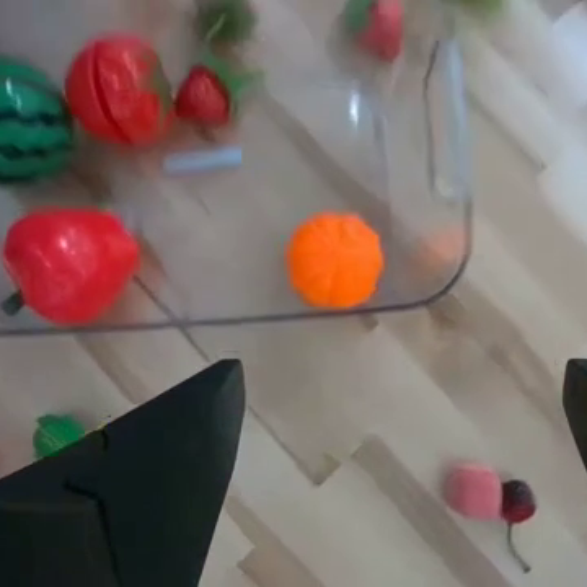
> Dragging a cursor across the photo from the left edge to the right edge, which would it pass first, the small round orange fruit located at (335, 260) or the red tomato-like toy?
the red tomato-like toy
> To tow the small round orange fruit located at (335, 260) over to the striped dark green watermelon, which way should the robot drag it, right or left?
left
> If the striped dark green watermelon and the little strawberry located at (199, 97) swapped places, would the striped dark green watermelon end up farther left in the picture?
no
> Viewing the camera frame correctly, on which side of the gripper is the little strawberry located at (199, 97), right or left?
left
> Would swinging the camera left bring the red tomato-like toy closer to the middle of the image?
yes
